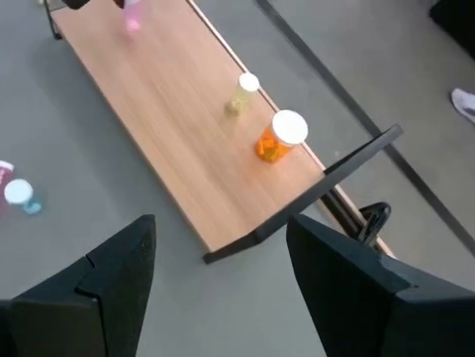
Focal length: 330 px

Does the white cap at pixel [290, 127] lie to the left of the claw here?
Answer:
No.
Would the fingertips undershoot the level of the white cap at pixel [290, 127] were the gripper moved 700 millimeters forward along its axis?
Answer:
No.
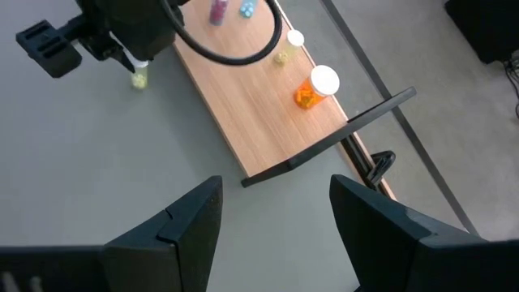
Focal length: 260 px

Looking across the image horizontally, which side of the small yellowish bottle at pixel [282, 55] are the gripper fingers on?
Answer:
Left.
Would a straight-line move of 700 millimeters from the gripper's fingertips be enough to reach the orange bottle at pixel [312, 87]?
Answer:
Yes.
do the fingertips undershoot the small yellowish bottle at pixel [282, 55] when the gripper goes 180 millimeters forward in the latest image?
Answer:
Yes.
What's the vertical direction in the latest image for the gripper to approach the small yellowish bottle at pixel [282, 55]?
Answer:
Up.
